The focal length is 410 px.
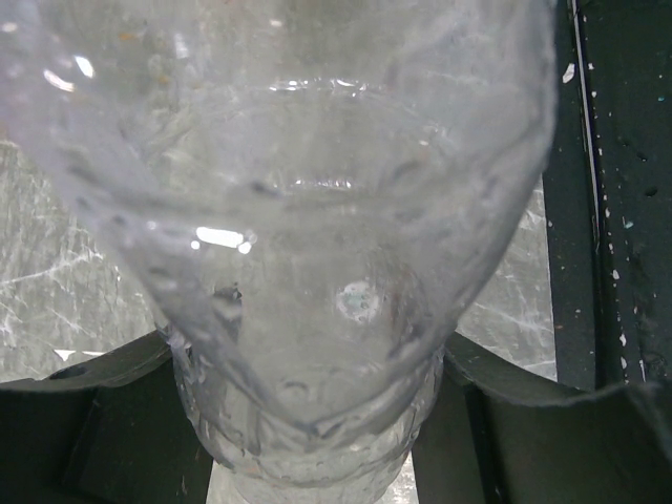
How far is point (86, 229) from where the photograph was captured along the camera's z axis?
0.411m

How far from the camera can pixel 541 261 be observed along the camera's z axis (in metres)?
0.263

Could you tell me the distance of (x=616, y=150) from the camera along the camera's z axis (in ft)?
0.853

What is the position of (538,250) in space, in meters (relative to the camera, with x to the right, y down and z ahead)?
(0.132, -0.003, 0.265)

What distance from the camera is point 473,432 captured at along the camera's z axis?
0.232ft

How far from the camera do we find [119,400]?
0.222 feet

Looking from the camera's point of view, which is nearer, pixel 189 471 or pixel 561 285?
pixel 189 471

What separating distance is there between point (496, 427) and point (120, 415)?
0.201ft

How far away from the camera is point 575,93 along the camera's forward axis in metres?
0.279

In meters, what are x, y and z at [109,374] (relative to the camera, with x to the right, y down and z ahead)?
(-0.042, 0.022, 0.076)

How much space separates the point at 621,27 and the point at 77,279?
1.629 feet

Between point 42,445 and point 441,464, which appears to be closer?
point 42,445

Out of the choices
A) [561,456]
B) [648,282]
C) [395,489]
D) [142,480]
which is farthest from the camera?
[395,489]

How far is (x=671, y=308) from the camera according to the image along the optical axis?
0.764 ft

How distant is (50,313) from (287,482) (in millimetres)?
416

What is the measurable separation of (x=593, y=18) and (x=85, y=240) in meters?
0.472

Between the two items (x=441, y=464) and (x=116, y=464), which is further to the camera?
(x=441, y=464)

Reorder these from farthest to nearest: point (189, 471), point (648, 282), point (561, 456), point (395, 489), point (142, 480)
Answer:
point (395, 489), point (648, 282), point (189, 471), point (142, 480), point (561, 456)

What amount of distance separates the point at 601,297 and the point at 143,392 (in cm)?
26.5

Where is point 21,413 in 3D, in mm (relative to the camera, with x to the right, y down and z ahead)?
(-35, 18, 46)

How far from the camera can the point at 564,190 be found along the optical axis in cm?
26.9

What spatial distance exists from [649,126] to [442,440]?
0.271m

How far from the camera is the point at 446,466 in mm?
87
